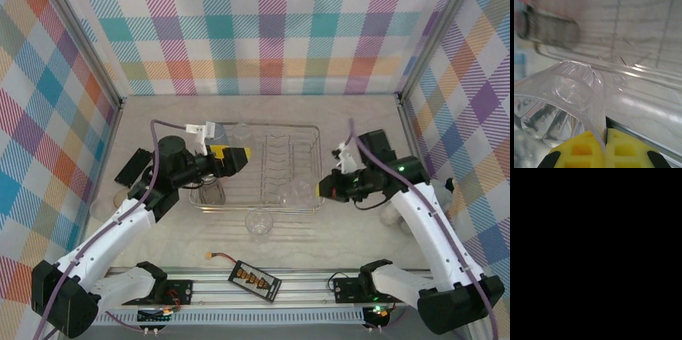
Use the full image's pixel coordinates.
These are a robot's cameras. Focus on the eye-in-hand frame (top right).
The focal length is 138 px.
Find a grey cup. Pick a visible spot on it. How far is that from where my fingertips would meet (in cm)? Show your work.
Where the fingertips would meet: at (603, 136), depth ≈ 9.3 cm
Grey cup: at (550, 31), depth ≈ 33.3 cm
Ahead = object depth − fingertip depth = 33.3 − 9.3 = 24.0 cm
Right of the fingertips ≈ -12.5 cm
Down from the fingertips ≈ -16.4 cm
Distance = √(ahead² + right² + down²) = √(24.0² + (-12.5)² + (-16.4)²) = 31.6 cm
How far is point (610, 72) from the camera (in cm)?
36.6
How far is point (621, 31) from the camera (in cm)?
32.6
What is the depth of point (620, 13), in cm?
32.3
